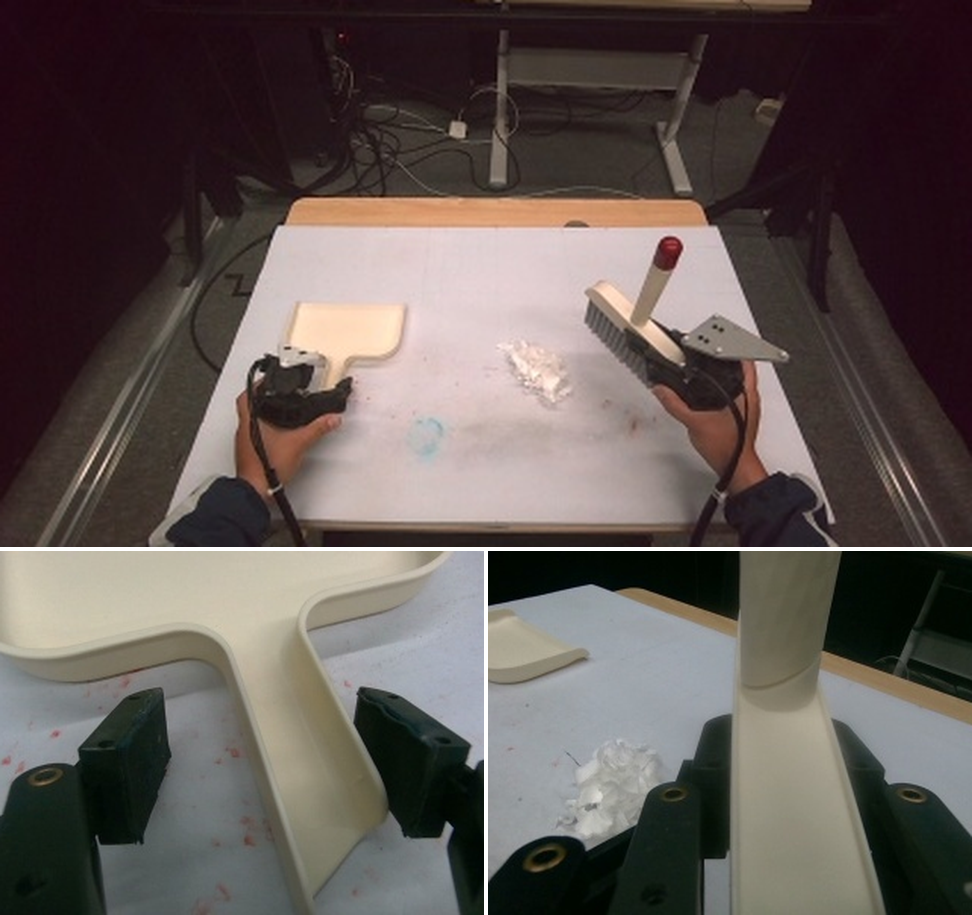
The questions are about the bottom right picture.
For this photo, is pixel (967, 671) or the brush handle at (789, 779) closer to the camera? The brush handle at (789, 779).
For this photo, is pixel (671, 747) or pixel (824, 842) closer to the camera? Pixel (824, 842).
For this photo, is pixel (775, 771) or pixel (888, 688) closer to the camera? Pixel (775, 771).
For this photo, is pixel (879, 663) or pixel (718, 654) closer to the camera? Pixel (718, 654).
